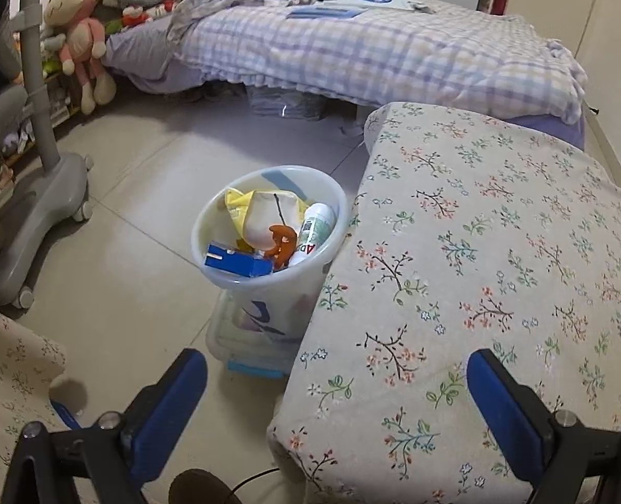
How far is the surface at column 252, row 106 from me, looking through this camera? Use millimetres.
about 1061 mm
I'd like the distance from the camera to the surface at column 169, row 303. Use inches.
about 24.7 in
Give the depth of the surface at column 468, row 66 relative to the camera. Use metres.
about 0.510 m
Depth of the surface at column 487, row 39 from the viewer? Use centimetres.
about 56.1 cm
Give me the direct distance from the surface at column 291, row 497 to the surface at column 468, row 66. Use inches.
about 34.2 in
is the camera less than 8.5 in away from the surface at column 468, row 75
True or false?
false
